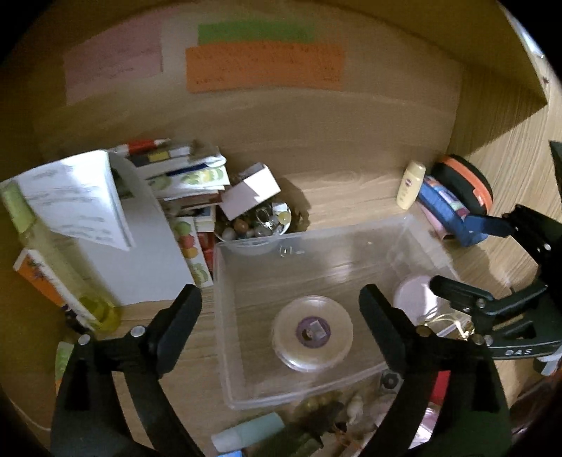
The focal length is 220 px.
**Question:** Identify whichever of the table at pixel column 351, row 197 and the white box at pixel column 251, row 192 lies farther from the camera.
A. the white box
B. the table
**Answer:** B.

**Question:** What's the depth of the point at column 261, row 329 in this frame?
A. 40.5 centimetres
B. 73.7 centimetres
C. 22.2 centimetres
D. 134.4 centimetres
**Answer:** C.

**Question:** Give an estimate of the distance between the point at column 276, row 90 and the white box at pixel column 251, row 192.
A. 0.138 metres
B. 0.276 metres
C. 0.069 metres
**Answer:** A.

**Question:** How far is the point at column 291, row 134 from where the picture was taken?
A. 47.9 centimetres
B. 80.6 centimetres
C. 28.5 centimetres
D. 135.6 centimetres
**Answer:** C.

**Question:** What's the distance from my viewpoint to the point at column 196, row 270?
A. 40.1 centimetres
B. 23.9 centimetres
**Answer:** B.

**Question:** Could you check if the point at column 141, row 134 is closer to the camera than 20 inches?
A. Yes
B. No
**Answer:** A.

